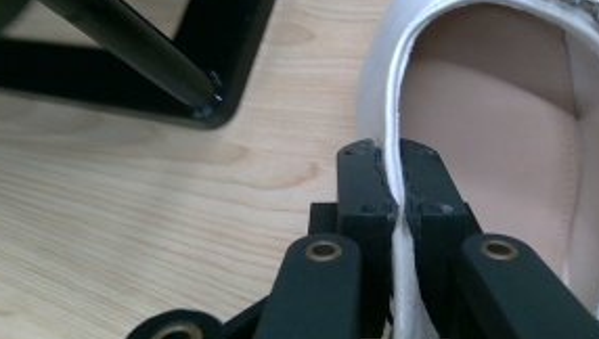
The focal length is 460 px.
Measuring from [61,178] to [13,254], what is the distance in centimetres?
4.0

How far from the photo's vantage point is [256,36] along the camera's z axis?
0.206 m

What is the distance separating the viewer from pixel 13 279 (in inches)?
8.73

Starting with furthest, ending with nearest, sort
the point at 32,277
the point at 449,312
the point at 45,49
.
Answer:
the point at 45,49, the point at 32,277, the point at 449,312

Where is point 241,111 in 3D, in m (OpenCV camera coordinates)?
(-0.025, -0.025, 0.201)

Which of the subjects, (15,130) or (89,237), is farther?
(15,130)

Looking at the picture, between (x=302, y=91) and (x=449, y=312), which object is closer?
(x=449, y=312)

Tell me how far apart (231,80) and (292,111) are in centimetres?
2.9

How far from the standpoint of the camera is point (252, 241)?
181 millimetres

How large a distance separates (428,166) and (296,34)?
12.8cm

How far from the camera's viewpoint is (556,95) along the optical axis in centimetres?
14.5

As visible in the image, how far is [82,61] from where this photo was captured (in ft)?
0.760

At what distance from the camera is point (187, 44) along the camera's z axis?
0.209 m

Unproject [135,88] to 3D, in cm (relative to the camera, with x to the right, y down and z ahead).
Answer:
(-7.4, -3.7, 21.3)

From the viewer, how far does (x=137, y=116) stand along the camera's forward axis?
21.8cm

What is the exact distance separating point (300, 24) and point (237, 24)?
0.028 m

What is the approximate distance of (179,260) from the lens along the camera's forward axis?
0.192m
